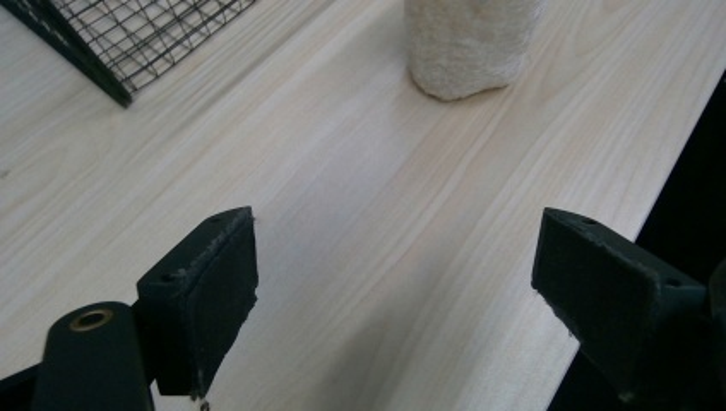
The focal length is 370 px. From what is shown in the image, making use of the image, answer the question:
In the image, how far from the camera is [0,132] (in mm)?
199

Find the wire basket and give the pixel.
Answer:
(129, 33)

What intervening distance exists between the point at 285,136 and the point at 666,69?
0.211m

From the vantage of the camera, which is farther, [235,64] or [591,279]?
[235,64]

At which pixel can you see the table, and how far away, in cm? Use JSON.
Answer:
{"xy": [343, 213], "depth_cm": 17.6}

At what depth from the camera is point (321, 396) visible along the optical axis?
14.7cm

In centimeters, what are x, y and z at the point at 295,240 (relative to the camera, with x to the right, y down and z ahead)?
(-3.1, 1.6, 17.2)

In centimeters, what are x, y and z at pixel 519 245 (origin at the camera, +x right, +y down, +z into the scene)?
(7.1, 1.8, 16.7)

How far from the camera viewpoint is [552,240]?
0.091 m

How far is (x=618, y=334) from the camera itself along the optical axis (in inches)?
2.78

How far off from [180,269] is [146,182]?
0.141 m

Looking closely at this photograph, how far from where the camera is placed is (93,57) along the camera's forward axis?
0.189 meters

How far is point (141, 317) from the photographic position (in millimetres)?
65

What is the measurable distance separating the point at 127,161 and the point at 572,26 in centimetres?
26.0

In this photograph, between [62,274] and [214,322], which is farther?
[62,274]

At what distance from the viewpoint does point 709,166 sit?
0.180 meters

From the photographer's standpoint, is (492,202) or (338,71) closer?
(492,202)

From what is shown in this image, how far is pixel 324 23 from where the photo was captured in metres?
0.223
